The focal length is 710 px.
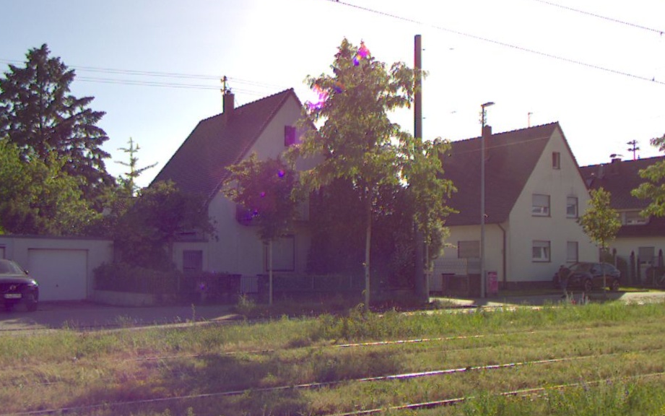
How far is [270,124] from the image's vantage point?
33490 mm

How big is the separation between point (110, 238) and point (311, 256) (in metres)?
8.96

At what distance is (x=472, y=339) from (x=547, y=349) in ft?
3.80

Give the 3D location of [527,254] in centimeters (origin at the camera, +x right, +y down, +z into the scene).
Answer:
(1147, 272, 4479)

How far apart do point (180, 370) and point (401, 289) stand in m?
19.4

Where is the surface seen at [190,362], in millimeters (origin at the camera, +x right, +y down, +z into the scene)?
(-1743, 1833, 8556)

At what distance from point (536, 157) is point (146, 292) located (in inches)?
1148

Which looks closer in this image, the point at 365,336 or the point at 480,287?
the point at 365,336

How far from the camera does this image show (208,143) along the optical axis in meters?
35.4

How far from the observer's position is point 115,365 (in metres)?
8.11

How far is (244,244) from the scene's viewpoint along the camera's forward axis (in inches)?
1268

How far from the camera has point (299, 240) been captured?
34178 millimetres

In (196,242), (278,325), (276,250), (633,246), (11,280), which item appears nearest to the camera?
(278,325)

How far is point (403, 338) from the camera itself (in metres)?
11.8

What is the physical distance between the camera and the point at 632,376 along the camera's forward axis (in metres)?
8.11

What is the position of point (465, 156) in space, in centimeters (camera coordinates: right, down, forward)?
(865, -325, 4965)

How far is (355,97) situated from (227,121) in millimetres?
22222

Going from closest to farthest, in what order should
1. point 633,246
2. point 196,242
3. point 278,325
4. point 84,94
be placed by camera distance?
point 278,325, point 196,242, point 633,246, point 84,94

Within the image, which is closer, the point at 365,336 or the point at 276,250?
the point at 365,336

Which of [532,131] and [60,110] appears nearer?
[532,131]

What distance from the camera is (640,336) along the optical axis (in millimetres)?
12909

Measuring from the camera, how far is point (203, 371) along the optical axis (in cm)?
810

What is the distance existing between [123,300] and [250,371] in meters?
16.0
